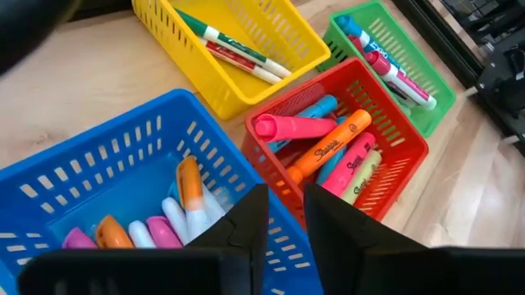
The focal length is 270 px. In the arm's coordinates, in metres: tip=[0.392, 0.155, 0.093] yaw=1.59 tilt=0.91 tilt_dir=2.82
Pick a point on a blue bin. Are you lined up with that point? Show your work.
Blue bin: at (98, 197)
Going straight down, the gripper lands at: (223, 237)
Gap right in the image ≈ -0.085 m
Gap up in the image ≈ 0.018 m
Image right, in the arm's axes = (cos(yaw), sin(yaw)) = (cos(1.59), sin(1.59)) = (-0.019, 1.000)
Image up, in the arm's axes = (-sin(yaw), cos(yaw)) = (-1.000, -0.019)
Move = gap right × image right + gap up × image up = -0.085 × (-0.019, 1.000) + 0.018 × (-1.000, -0.019) = (-0.016, -0.085) m
Target = tip + move = (0.392, 0.155) + (-0.016, -0.085) = (0.376, 0.070) m
Distance to move = √((-0.016)² + (-0.085)²) = 0.086 m
Lined up (within 0.02 m)? 0.086 ≥ 0.02, so no
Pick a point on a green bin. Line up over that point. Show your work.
Green bin: at (394, 70)
Going straight down, the gripper lands at: (223, 237)
Gap right in the image ≈ 0.146 m
Gap up in the image ≈ 0.162 m
Image right, in the arm's axes = (cos(yaw), sin(yaw)) = (cos(1.59), sin(1.59)) = (-0.019, 1.000)
Image up, in the arm's axes = (-sin(yaw), cos(yaw)) = (-1.000, -0.019)
Move = gap right × image right + gap up × image up = 0.146 × (-0.019, 1.000) + 0.162 × (-1.000, -0.019) = (-0.165, 0.143) m
Target = tip + move = (0.392, 0.155) + (-0.165, 0.143) = (0.227, 0.298) m
Distance to move = √((-0.165)² + 0.143²) = 0.218 m
Lined up before moving (within 0.02 m)? 0.218 ≥ 0.02, so no
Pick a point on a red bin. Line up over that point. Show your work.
Red bin: at (399, 159)
Going straight down, the gripper lands at: (223, 237)
Gap right in the image ≈ 0.157 m
Gap up in the image ≈ 0.077 m
Image right, in the arm's axes = (cos(yaw), sin(yaw)) = (cos(1.59), sin(1.59)) = (-0.019, 1.000)
Image up, in the arm's axes = (-sin(yaw), cos(yaw)) = (-1.000, -0.019)
Move = gap right × image right + gap up × image up = 0.157 × (-0.019, 1.000) + 0.077 × (-1.000, -0.019) = (-0.080, 0.156) m
Target = tip + move = (0.392, 0.155) + (-0.080, 0.156) = (0.312, 0.311) m
Distance to move = √((-0.080)² + 0.156²) = 0.175 m
Lined up before moving (within 0.02 m)? 0.175 ≥ 0.02, so no
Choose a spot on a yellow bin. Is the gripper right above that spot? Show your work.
Yellow bin: at (262, 31)
Going straight down, the gripper lands at: (223, 237)
Gap right in the image ≈ 0.017 m
Gap up in the image ≈ 0.195 m
Image right, in the arm's axes = (cos(yaw), sin(yaw)) = (cos(1.59), sin(1.59)) = (-0.019, 1.000)
Image up, in the arm's axes = (-sin(yaw), cos(yaw)) = (-1.000, -0.019)
Move = gap right × image right + gap up × image up = 0.017 × (-0.019, 1.000) + 0.195 × (-1.000, -0.019) = (-0.195, 0.013) m
Target = tip + move = (0.392, 0.155) + (-0.195, 0.013) = (0.197, 0.168) m
Distance to move = √((-0.195)² + 0.013²) = 0.195 m
Lined up (within 0.02 m)? 0.195 ≥ 0.02, so no
